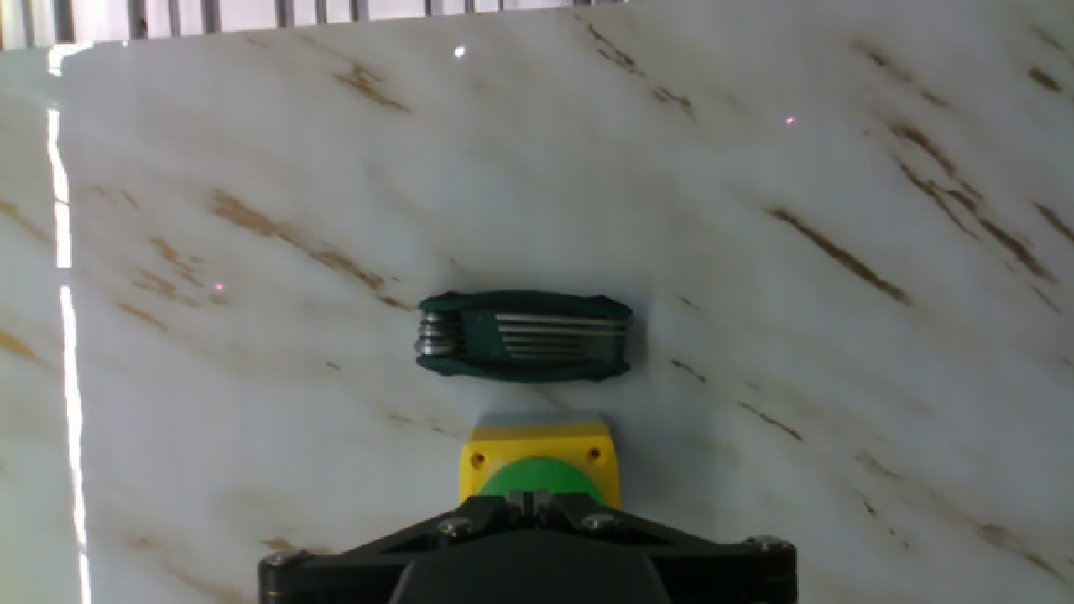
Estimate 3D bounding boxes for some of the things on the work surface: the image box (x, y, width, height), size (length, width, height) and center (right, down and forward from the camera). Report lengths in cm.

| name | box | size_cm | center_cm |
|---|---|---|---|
| green hex key set | [414, 290, 217, 93] | [10.9, 4.6, 2.0] | [-0.7, 1.7, 40.1] |

